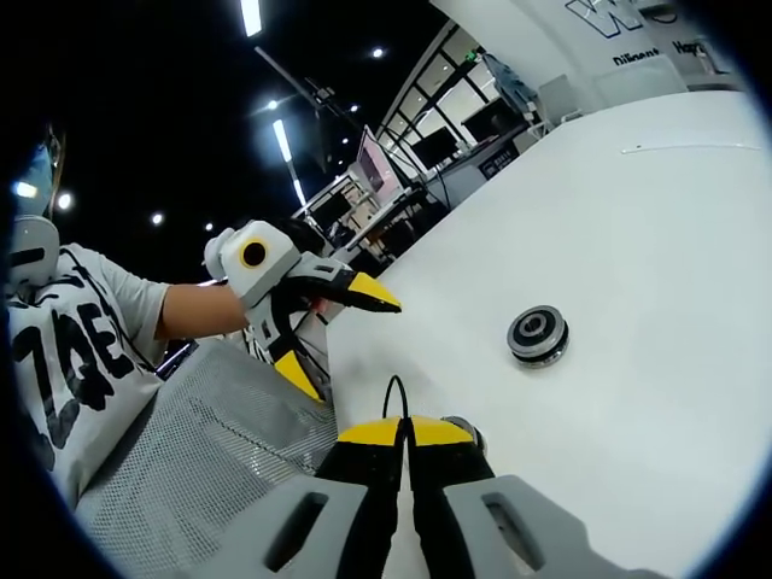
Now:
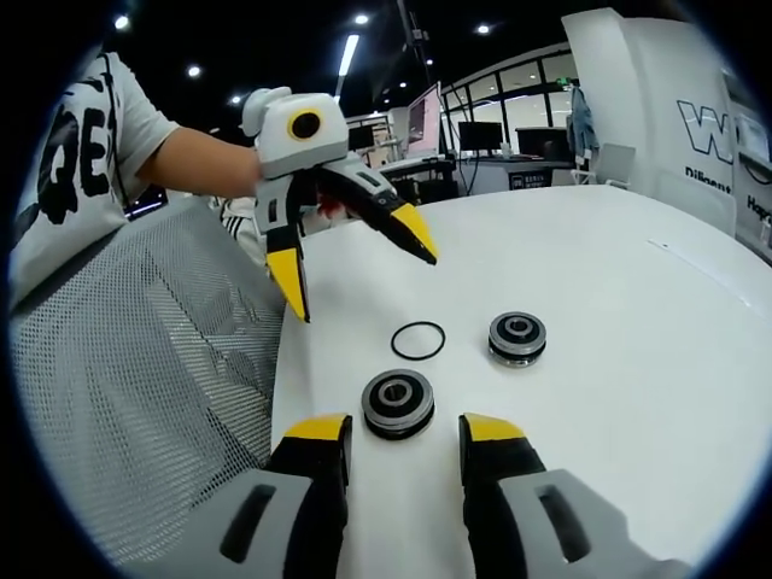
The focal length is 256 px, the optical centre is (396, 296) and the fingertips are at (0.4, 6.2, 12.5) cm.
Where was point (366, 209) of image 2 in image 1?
[333, 294]
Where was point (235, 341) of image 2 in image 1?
[313, 442]
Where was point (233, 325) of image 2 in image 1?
[304, 429]
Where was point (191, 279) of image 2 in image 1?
[241, 407]
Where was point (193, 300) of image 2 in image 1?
[253, 424]
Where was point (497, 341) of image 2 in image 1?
[519, 351]
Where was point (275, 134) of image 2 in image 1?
[237, 272]
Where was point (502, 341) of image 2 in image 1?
[524, 349]
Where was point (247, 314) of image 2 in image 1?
[311, 416]
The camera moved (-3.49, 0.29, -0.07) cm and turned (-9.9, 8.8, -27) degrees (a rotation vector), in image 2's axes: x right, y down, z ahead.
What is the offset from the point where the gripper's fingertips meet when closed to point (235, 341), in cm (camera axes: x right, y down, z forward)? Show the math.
Match in image 1: (313, 442)
Lens distortion: too large to triangulate
Depth ≈ 19.5 cm
Right of the camera ≈ -14.4 cm
Down from the camera ≈ 4.0 cm
Offset = (right, down, depth) − fingertips = (-14.4, 4.0, 19.5) − (0.4, 6.2, 12.5) = (-14.8, -2.2, 7.0) cm
Between the fingers? no
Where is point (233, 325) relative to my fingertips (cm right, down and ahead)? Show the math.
Match in image 1: (304, 429)
Lens distortion: too large to triangulate
Depth ≈ 20.4 cm
Right of the camera ≈ -15.2 cm
Down from the camera ≈ 2.6 cm
Offset = (right, down, depth) − fingertips = (-15.2, 2.6, 20.4) − (0.4, 6.2, 12.5) = (-15.6, -3.6, 7.9) cm
Between the fingers? no
